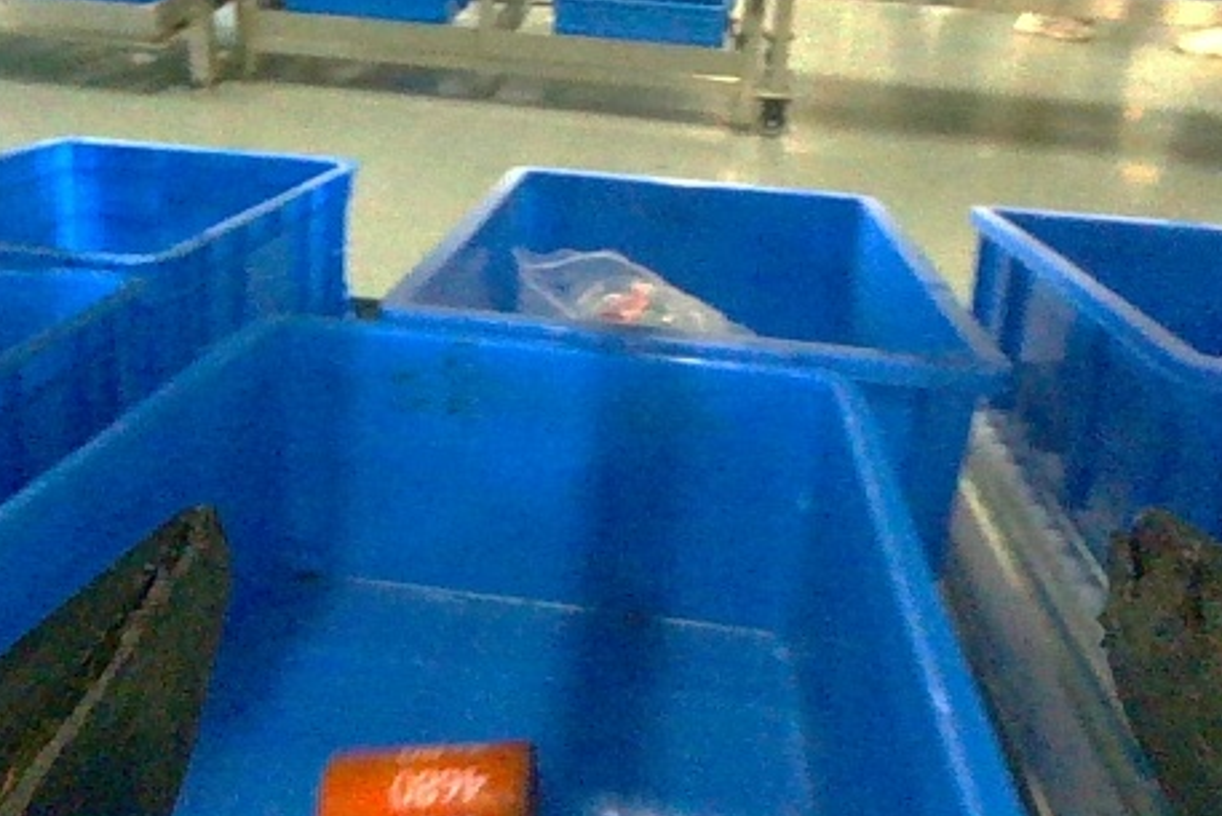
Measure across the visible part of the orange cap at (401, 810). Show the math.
Physical size ≈ 8.4 cm
Edges: (320, 814), (534, 806)
Apparent size = √((534 − 320)² + (814 − 806)²) = 214 px
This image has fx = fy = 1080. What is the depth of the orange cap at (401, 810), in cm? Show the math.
Depth = focal length × physical size / apparent size = 1080 × 8.4 / 214 = 42.4 cm
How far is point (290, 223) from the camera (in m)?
0.89
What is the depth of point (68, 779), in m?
0.07
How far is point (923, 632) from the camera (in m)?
0.34
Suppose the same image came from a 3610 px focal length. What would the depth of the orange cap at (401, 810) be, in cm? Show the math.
Depth = focal length × physical size / apparent size = 3610 × 8.4 / 214 = 141.7 cm
